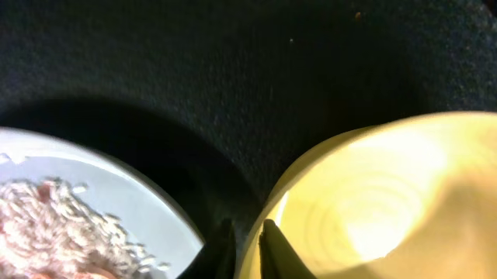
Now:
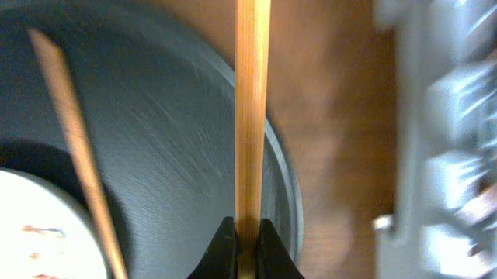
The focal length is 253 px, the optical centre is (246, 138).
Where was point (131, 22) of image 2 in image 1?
[454, 27]
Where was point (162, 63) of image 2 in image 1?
[465, 101]
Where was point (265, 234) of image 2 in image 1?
on the gripper
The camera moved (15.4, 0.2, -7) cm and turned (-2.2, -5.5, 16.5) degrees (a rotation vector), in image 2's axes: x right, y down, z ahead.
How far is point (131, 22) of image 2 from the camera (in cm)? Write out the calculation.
Match in image 1: (454, 27)
Lens distortion: small
Corrected for the turn = (454, 27) rotated by (2.2, 5.5, -16.5) degrees = (456, -59)
Shift in x = 456 − 131 = 325 px
Pixels from centre = 456 − 246 = 210 px
Depth = (focal length × move right − pixels from centre × move ahead) ÷ shift = (253 × 15.4 − 210 × (-7)) ÷ 325 = (3896.2 − (-1470)) ÷ 325 = 5366.2 ÷ 325 = 16.5 cm
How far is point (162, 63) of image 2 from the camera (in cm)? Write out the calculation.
Match in image 1: (465, 101)
Lens distortion: small
Corrected for the turn = (465, 101) rotated by (2.2, 5.5, -16.5) degrees = (490, 16)
Shift in x = 490 − 162 = 328 px
Pixels from centre = 490 − 246 = 244 px
Depth = (focal length × move right − pixels from centre × move ahead) ÷ shift = (253 × 15.4 − 244 × (-7)) ÷ 328 = (3896.2 − (-1708)) ÷ 328 = 5604.2 ÷ 328 = 17.1 cm
